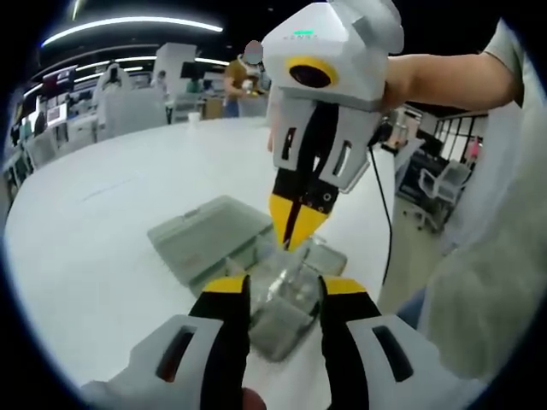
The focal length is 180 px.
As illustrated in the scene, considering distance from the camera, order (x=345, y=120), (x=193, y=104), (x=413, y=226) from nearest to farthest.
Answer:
(x=345, y=120), (x=413, y=226), (x=193, y=104)

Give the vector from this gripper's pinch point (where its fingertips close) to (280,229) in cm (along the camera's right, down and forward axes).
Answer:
(0.2, -2.5, 2.5)

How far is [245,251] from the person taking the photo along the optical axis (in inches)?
8.77

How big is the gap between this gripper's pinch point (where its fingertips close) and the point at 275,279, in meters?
0.122

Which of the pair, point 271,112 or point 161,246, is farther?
point 271,112

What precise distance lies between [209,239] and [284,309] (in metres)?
0.151

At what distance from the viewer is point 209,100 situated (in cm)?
323.6

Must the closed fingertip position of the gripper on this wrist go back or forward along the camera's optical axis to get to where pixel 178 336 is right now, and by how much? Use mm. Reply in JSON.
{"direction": "back", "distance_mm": 80}

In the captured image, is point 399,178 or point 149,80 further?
point 149,80

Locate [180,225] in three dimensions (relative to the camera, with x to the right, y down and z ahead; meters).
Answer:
(-0.158, 0.041, 0.251)

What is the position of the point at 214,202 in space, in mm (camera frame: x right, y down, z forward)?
(-119, 7, 306)

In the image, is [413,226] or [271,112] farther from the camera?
[413,226]

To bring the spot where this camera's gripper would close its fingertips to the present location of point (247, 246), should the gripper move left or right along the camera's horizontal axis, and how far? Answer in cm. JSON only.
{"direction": "left", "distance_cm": 4.1}

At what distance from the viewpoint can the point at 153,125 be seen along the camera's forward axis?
3.143ft

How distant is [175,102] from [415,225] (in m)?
4.001

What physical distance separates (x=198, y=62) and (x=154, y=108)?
346.2cm

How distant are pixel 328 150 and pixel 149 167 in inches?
19.83

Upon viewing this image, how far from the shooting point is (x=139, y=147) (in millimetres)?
538

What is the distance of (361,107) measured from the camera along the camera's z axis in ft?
0.330

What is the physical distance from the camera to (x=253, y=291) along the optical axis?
208mm

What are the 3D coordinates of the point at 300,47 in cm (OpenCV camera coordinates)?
(0.9, -6.8, 6.0)

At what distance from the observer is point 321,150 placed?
139 millimetres

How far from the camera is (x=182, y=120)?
8.151 ft

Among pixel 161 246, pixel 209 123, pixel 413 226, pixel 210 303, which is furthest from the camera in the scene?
pixel 413 226

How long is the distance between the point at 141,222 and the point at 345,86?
350 mm

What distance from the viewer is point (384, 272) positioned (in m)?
0.267

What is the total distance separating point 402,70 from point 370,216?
1.204ft
